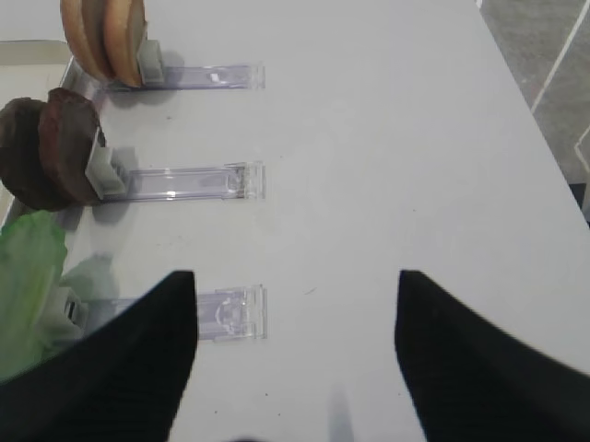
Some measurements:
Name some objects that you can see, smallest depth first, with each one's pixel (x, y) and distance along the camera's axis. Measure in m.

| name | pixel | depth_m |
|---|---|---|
| green toy lettuce | [33, 251] | 0.274 |
| brown toy meat patty | [22, 173] | 0.327 |
| clear plastic rail | [237, 313] | 0.333 |
| brown toy meat patty | [69, 122] | 0.335 |
| clear plastic rail | [242, 180] | 0.407 |
| clear plastic rail | [241, 76] | 0.493 |

